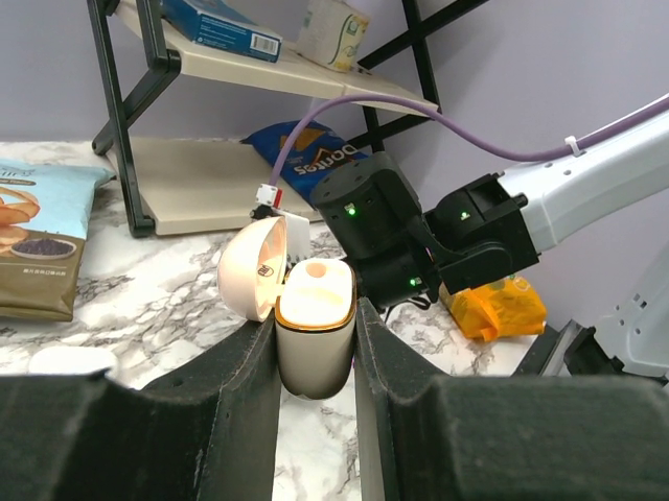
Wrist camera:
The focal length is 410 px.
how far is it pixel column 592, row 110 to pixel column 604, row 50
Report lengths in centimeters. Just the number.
8.6
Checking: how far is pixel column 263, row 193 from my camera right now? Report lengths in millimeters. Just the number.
382
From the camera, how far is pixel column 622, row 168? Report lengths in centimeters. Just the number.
27.8
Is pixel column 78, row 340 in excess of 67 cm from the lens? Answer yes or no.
No.
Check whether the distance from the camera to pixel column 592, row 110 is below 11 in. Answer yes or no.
No.
